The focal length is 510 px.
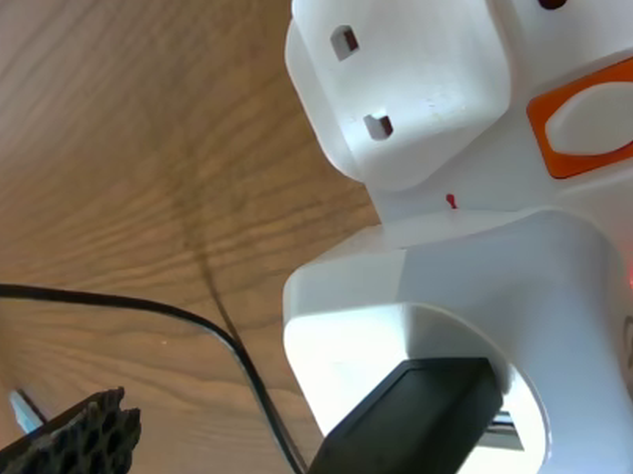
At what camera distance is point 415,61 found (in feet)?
0.305

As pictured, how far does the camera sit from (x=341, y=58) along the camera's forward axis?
10.4 cm

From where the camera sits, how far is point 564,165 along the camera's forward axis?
8.5cm

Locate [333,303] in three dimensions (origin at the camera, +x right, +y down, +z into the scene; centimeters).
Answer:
(0.3, 1.2, 9.1)

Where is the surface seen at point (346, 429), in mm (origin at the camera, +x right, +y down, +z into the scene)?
(4, 26, 68)

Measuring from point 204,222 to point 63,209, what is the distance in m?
0.134

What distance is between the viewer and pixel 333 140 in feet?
0.367

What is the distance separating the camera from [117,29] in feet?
0.661

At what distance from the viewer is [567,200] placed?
8.7cm

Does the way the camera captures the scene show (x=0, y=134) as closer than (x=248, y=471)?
No

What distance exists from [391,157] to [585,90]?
1.53 inches

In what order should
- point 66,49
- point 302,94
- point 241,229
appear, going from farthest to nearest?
1. point 66,49
2. point 241,229
3. point 302,94

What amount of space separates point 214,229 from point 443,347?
0.151 meters

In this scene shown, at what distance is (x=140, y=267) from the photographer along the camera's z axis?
0.269 meters

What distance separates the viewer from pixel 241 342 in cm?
23.4

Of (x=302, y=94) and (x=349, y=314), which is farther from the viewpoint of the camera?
(x=302, y=94)

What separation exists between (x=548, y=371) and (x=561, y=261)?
0.015m
